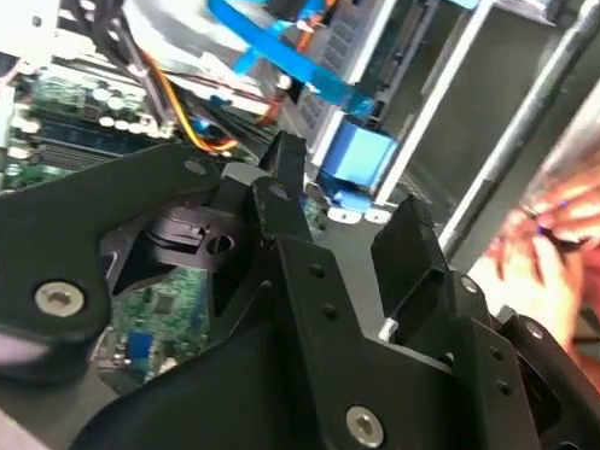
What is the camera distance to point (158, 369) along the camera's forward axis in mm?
433

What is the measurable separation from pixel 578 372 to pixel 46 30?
18.2 centimetres

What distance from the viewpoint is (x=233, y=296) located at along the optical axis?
0.352 ft

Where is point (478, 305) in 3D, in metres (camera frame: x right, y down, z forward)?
(0.043, 0.020, 0.115)

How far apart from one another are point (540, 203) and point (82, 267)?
497mm

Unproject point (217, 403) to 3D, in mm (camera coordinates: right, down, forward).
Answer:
(-11, 24, 65)

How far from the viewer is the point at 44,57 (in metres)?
0.161

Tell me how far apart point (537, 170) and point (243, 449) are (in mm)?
222

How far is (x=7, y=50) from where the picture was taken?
158 millimetres

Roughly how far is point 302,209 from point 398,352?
4.2 centimetres

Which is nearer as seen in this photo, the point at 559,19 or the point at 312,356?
the point at 312,356

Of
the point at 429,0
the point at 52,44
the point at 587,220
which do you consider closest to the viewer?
the point at 52,44

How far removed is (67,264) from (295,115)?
21.3cm

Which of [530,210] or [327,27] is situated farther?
[530,210]

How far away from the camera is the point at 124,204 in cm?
8.6

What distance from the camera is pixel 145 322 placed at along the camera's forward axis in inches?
17.03

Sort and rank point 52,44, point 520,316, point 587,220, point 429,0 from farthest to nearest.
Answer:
point 587,220, point 429,0, point 52,44, point 520,316

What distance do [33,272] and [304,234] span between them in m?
0.054

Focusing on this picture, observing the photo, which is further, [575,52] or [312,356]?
[575,52]

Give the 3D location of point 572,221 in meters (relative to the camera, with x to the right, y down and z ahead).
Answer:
(0.265, -0.003, 0.455)

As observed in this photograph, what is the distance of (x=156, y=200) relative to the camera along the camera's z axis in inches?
3.59

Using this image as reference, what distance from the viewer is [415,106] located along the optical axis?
0.221 metres

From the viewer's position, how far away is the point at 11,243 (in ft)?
0.223
